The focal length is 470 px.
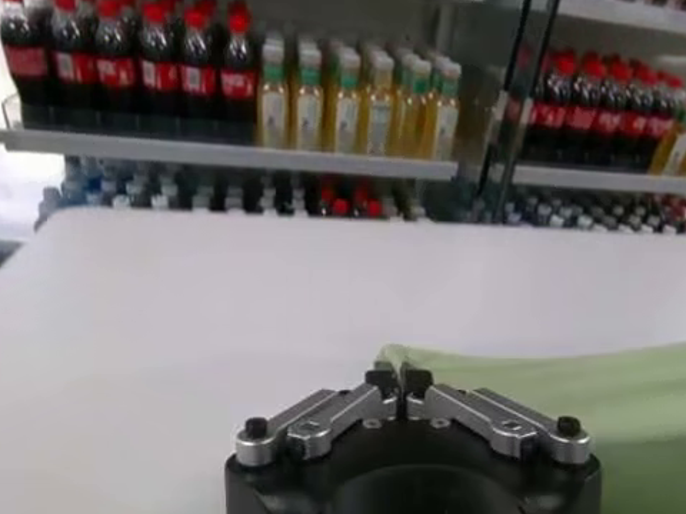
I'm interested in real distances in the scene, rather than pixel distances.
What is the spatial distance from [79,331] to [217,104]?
0.69 m

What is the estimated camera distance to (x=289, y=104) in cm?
95.1

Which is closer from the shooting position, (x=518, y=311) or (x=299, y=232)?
(x=518, y=311)

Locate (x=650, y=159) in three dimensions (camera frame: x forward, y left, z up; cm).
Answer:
(112.4, -76.3, 24.2)

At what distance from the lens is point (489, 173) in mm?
960

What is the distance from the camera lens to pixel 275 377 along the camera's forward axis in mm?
316

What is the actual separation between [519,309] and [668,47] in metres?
1.38

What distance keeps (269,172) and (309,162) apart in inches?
10.66

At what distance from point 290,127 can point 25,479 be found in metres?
0.81

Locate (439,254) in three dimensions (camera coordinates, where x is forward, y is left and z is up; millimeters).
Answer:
(492, -102, 2)

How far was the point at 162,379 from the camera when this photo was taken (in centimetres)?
30.4

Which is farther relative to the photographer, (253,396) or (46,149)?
(46,149)

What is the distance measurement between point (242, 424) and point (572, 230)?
1.583 ft

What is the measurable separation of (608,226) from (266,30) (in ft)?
3.28

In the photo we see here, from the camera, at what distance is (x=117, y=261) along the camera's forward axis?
0.41 metres

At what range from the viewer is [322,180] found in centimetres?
116.3

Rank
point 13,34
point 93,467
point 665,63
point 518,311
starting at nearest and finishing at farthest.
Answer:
point 93,467 → point 518,311 → point 13,34 → point 665,63

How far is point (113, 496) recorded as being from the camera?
0.773 feet

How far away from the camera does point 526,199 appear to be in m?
1.26

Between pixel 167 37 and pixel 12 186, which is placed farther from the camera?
pixel 12 186

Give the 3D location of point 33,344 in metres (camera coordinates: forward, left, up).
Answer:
(0.317, 0.203, -0.058)

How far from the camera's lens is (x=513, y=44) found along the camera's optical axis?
2.773ft

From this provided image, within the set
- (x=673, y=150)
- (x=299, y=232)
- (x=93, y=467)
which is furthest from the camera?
(x=673, y=150)
